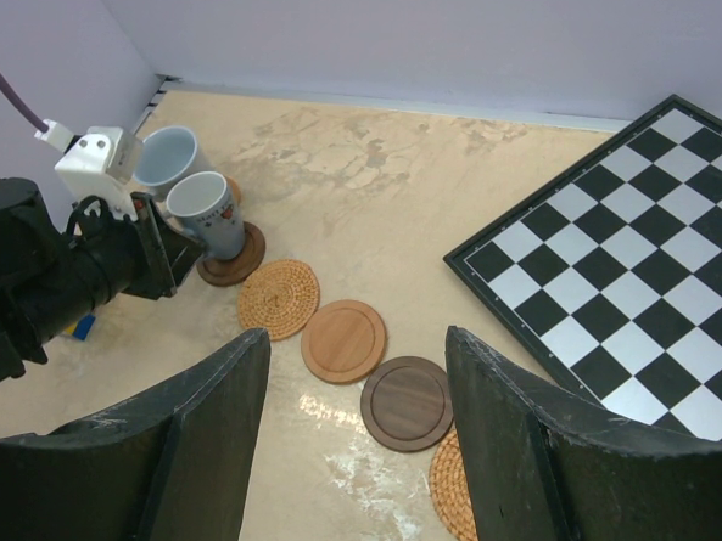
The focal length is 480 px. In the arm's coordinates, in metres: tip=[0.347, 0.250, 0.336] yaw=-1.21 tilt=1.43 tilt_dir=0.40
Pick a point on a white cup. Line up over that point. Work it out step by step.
White cup: pixel (199, 201)
Spot straight below the gripper: (451, 485)
Gap right in the picture ~ -0.242 m
Gap up in the picture ~ 0.288 m
Picture right, in the arm's axes = (cos(yaw), sin(yaw)) = (cos(-1.21), sin(-1.21)) = (0.353, -0.936)
Picture up, in the arm's axes = (-sin(yaw), cos(yaw)) = (0.936, 0.353)
Move = gap right * picture right + gap up * picture up = -0.242 * (0.353, -0.936) + 0.288 * (0.936, 0.353) = (0.184, 0.328) m
Target = tip + move = (0.347, 0.250) + (0.184, 0.328) = (0.531, 0.578) m
Length of the move = sqrt(0.184**2 + 0.328**2) = 0.376 m
Already lined up (within 0.02 m)? 0.376 >= 0.02, so no
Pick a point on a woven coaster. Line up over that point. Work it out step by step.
Woven coaster: pixel (280, 294)
Spot straight below the gripper: (451, 485)
Gap right in the picture ~ -0.169 m
Gap up in the picture ~ 0.202 m
Picture right, in the arm's axes = (cos(yaw), sin(yaw)) = (cos(-1.21), sin(-1.21)) = (0.353, -0.936)
Picture up, in the arm's axes = (-sin(yaw), cos(yaw)) = (0.936, 0.353)
Move = gap right * picture right + gap up * picture up = -0.169 * (0.353, -0.936) + 0.202 * (0.936, 0.353) = (0.129, 0.229) m
Target = tip + move = (0.347, 0.250) + (0.129, 0.229) = (0.476, 0.479) m
Length of the move = sqrt(0.129**2 + 0.229**2) = 0.263 m
Already lined up (within 0.02 m)? 0.263 >= 0.02, so no
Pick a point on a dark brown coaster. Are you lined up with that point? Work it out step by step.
Dark brown coaster: pixel (404, 400)
Spot straight below the gripper: (451, 485)
Gap right in the picture ~ -0.037 m
Gap up in the picture ~ 0.076 m
Picture right, in the arm's axes = (cos(yaw), sin(yaw)) = (cos(-1.21), sin(-1.21)) = (0.353, -0.936)
Picture up, in the arm's axes = (-sin(yaw), cos(yaw)) = (0.936, 0.353)
Move = gap right * picture right + gap up * picture up = -0.037 * (0.353, -0.936) + 0.076 * (0.936, 0.353) = (0.058, 0.061) m
Target = tip + move = (0.347, 0.250) + (0.058, 0.061) = (0.405, 0.311) m
Length of the move = sqrt(0.058**2 + 0.061**2) = 0.084 m
Lined up (within 0.02 m)? 0.084 >= 0.02, so no
